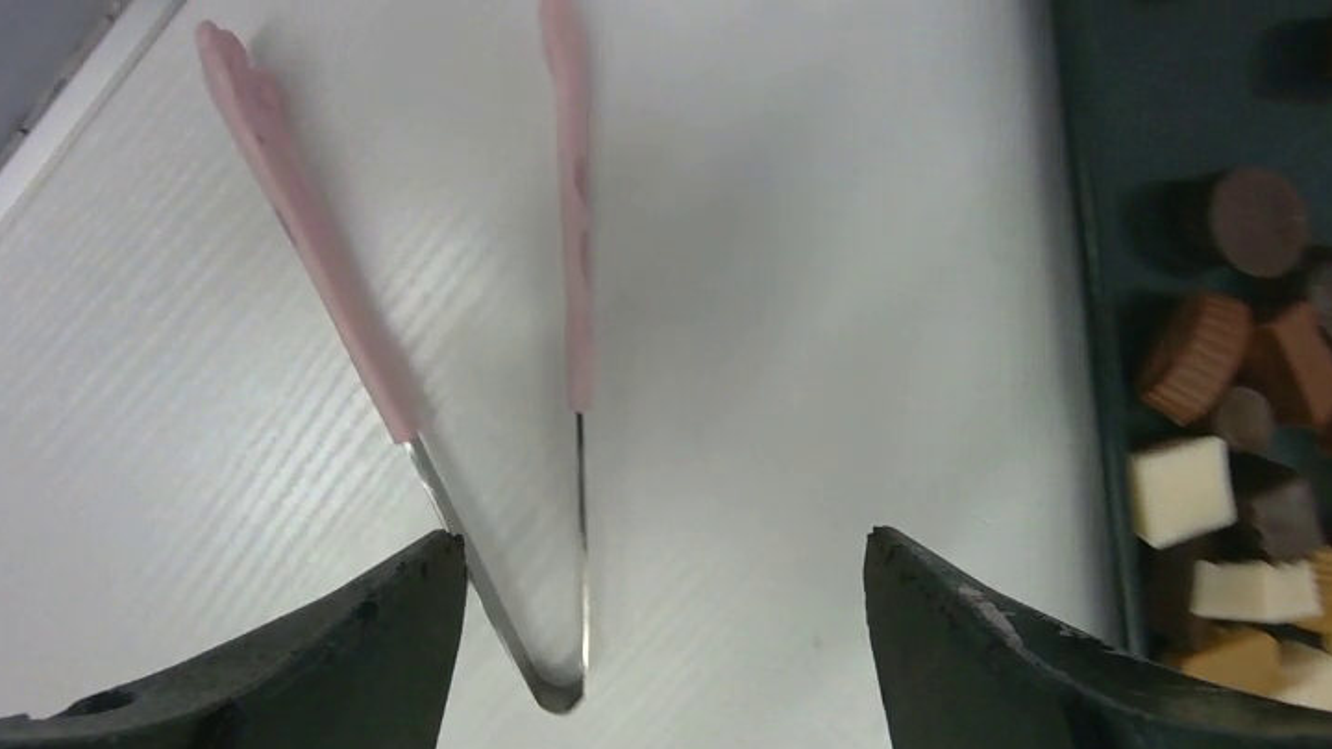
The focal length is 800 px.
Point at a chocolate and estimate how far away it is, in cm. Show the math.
Position in the image: (1197, 356)
Edge pixels: (1166, 414), (1228, 297)
Size in the image = √((1228 − 1166)² + (414 − 297)²) = 132 px
Physical size ≈ 3.5 cm
Distance = focal length × physical size ÷ size in the image = 800 × 3.5 ÷ 132 = 21.2 cm
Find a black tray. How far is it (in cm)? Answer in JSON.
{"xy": [1201, 93], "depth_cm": 22.3}
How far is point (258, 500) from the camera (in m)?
0.208
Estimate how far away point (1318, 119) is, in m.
0.230
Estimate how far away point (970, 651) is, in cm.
9.7
